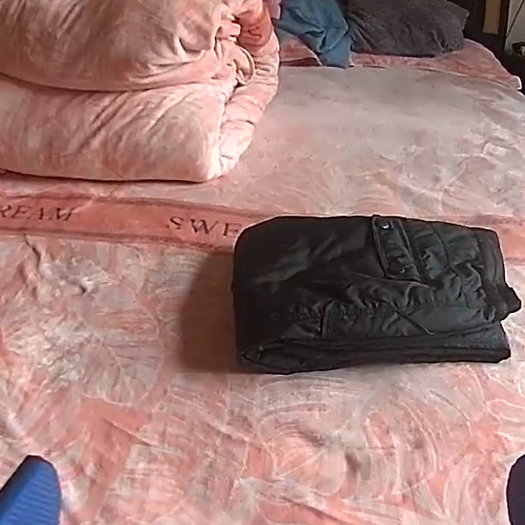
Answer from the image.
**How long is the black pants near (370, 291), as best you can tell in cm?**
32.6

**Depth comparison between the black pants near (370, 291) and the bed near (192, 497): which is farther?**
black pants

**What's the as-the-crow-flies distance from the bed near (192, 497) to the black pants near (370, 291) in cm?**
27.8

